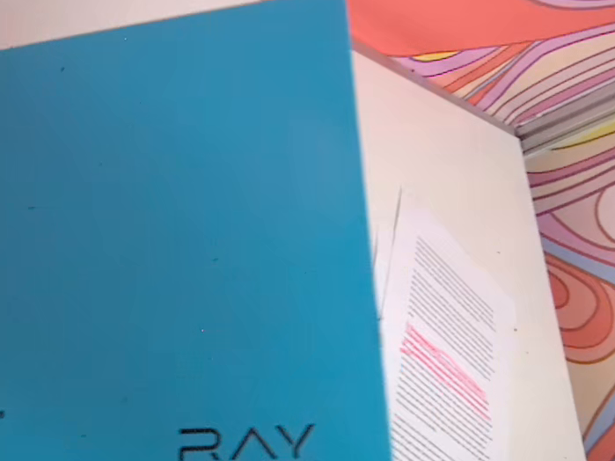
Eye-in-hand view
How far away from the viewer does the spot at x=93, y=199 sit?
[1] 23 centimeters
[2] 12 centimeters
[3] 76 centimeters
[4] 41 centimeters
[1]
Taking depth into account, what's the distance between the spot at x=495, y=174 and the spot at x=46, y=285?
[1] 126 centimeters
[2] 68 centimeters
[3] 36 centimeters
[4] 235 centimeters
[2]
From the camera's point of view, which is nearer: the spot at x=46, y=285 or the spot at x=495, y=174?
[1] the spot at x=46, y=285
[2] the spot at x=495, y=174
[1]
Please tell me the depth of the spot at x=182, y=193 as seen from the camera.
[1] 12 centimeters
[2] 40 centimeters
[3] 74 centimeters
[4] 22 centimeters
[4]
Distance from the spot at x=413, y=376 to the spot at x=77, y=193?
[1] 39 centimeters
[2] 71 centimeters
[1]
Distance of the spot at x=413, y=376 from the lens?
[1] 55 centimeters
[2] 30 centimeters
[1]
Checking: how far is the spot at x=303, y=302 from my camera right now?
[1] 3 centimeters
[2] 20 centimeters
[3] 5 centimeters
[4] 10 centimeters
[2]
Work out how far the spot at x=303, y=302 is from the spot at x=182, y=193.
[1] 6 centimeters
[2] 3 centimeters
[3] 2 centimeters
[4] 12 centimeters
[1]
